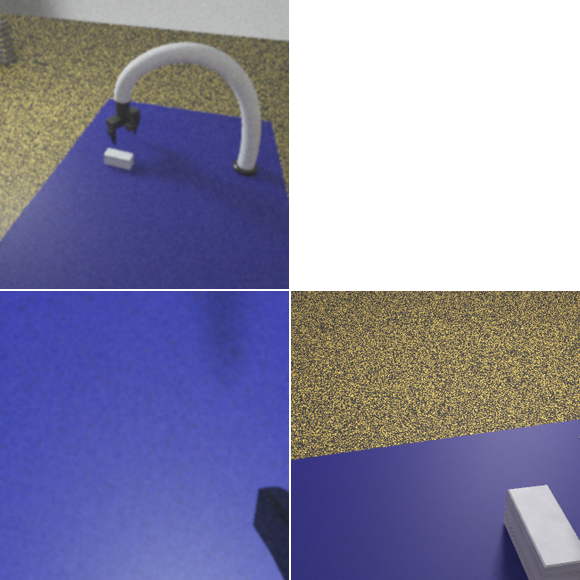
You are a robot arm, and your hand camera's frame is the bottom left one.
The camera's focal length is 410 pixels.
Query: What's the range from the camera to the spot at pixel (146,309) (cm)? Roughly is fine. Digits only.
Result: 10
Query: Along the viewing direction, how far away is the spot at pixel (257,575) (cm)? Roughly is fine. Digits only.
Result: 14
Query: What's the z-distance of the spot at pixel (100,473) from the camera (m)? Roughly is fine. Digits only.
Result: 0.12
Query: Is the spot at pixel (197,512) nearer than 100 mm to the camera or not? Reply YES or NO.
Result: NO.
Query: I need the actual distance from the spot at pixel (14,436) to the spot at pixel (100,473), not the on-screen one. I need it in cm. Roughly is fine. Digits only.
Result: 3
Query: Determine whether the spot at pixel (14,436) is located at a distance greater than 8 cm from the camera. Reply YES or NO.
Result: YES.
